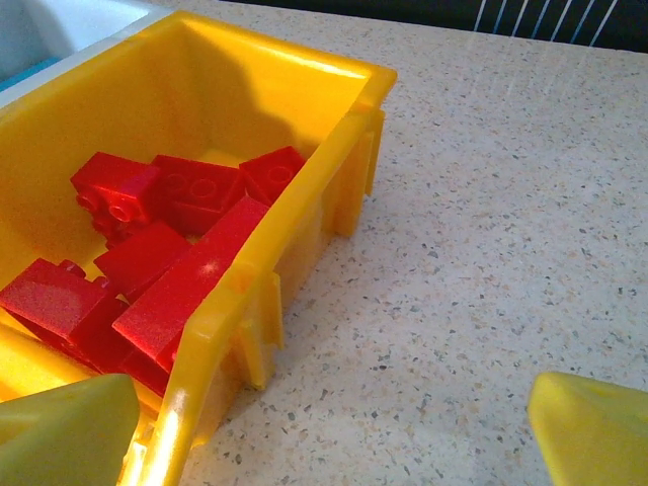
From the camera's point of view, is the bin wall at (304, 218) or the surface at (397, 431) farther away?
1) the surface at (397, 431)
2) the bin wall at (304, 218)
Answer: 1) the surface at (397, 431)
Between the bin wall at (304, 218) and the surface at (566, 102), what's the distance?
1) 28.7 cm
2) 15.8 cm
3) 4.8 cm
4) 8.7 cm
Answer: 1) 28.7 cm
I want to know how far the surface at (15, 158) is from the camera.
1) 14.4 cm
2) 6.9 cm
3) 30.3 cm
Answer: 1) 14.4 cm
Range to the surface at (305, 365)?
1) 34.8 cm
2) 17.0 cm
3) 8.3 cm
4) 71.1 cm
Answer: 2) 17.0 cm
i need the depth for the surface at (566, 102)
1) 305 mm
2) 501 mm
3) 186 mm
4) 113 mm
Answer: 1) 305 mm
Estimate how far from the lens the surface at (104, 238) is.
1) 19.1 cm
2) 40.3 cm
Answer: 1) 19.1 cm
